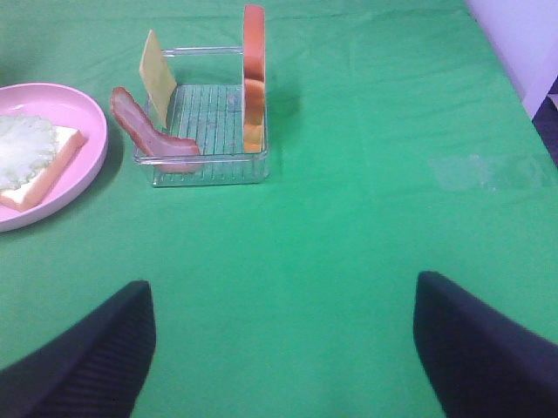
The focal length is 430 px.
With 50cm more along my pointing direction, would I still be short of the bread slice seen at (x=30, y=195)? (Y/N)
N

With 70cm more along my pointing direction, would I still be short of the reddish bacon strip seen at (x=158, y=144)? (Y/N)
N

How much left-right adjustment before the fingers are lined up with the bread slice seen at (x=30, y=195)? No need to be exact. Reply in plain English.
Laterally, the bread slice seen at (x=30, y=195) lies away from the gripper tips by 0.24m to the left.

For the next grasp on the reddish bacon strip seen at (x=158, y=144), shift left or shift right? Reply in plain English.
In the photo, the reddish bacon strip seen at (x=158, y=144) is found to the left of the gripper.

